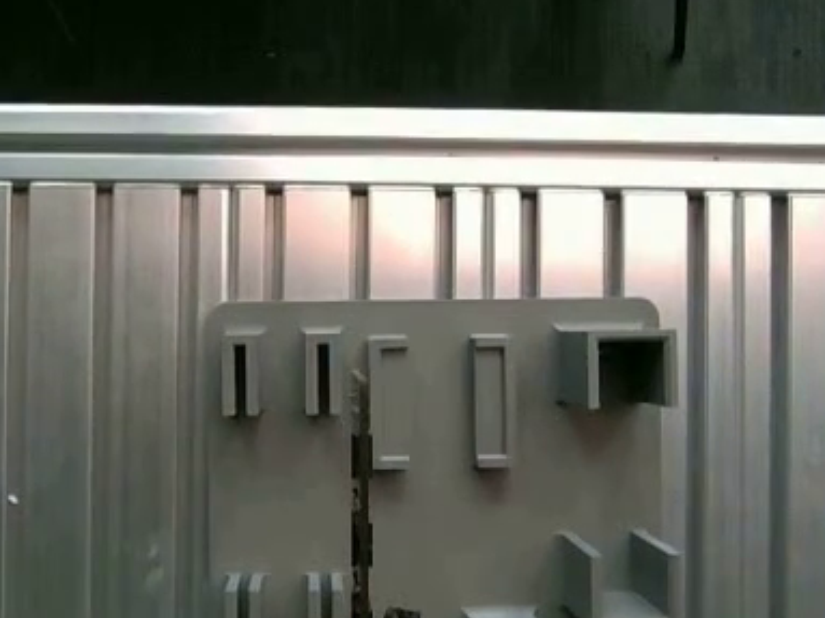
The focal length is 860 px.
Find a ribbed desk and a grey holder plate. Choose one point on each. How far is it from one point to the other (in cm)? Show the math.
Ribbed desk: at (50, 431), depth ~ 39.5 cm
Grey holder plate: at (479, 526), depth ~ 38.8 cm
Difference across the image ~ 20.1 cm
Depth difference = 39.5 - 38.8 = 0.7 cm
Straight-line distance = sqrt(difference across the image**2 + depth difference**2) = sqrt(20.1**2 + 0.7**2) = 20.1 cm
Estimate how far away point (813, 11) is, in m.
1.23
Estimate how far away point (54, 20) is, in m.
1.22
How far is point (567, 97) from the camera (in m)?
1.22
